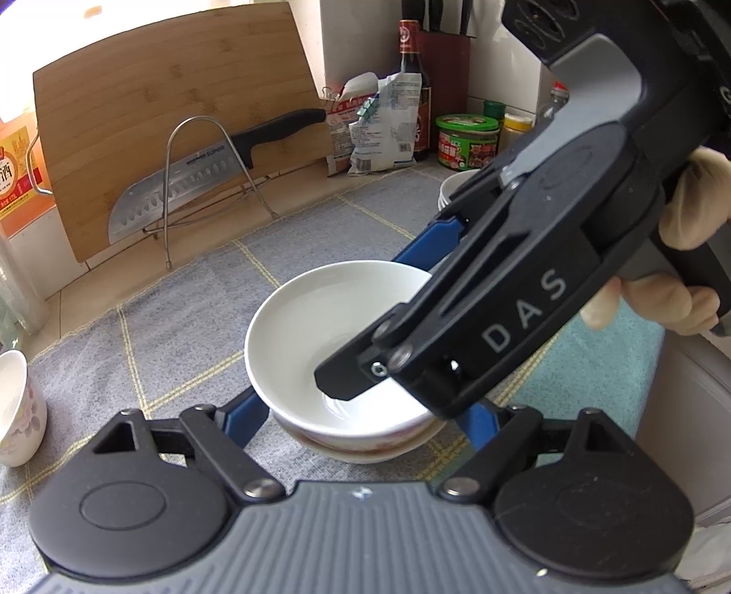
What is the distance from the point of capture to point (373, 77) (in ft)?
1.490

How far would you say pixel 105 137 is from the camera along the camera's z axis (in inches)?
9.91

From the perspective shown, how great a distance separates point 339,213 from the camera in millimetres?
399

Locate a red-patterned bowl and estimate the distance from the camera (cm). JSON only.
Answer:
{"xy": [365, 445], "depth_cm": 12.1}

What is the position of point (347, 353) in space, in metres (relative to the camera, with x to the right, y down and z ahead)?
(-0.005, 0.015, 0.113)

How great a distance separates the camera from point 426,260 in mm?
184

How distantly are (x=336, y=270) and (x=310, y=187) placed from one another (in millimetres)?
313

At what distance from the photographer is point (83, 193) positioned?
0.254m

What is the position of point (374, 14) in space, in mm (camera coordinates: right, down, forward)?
(21, -501, 422)

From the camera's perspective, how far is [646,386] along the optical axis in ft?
0.667

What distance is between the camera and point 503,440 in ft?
0.256

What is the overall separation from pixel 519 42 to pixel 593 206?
0.590 meters

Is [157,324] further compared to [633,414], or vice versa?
[157,324]

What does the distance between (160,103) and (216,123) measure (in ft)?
0.256

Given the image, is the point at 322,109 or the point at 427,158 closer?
the point at 322,109

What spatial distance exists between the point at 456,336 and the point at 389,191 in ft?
1.340

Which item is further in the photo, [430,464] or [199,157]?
[199,157]

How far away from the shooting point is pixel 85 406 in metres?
0.205
